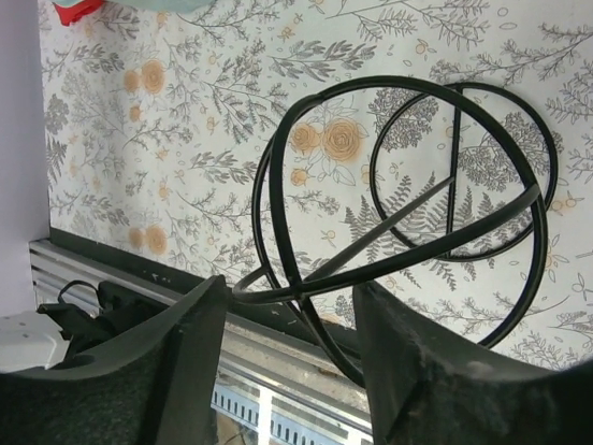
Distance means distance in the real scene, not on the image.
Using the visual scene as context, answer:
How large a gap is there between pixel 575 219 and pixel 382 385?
273 millimetres

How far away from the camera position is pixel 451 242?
134mm

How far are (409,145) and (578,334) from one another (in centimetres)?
19.7

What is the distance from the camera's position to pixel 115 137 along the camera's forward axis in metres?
0.562

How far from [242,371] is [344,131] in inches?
12.12

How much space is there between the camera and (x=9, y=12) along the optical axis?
0.633 meters

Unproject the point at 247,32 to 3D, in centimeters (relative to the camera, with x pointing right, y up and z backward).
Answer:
(-5.0, 19.3, -42.9)

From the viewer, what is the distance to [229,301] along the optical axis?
1.655 ft

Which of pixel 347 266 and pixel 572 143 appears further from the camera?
pixel 347 266

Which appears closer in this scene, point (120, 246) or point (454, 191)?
point (454, 191)

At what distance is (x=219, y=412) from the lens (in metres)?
0.535

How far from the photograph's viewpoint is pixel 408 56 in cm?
35.3

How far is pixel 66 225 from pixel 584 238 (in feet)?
2.212

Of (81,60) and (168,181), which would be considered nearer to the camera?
(168,181)

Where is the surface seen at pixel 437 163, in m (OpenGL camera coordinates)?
(0.118, 0.049, -0.353)

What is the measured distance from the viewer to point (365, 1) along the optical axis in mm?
364

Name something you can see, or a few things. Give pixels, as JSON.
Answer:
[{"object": "black wire stand", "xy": [428, 241]}]

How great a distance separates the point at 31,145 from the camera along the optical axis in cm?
69.6
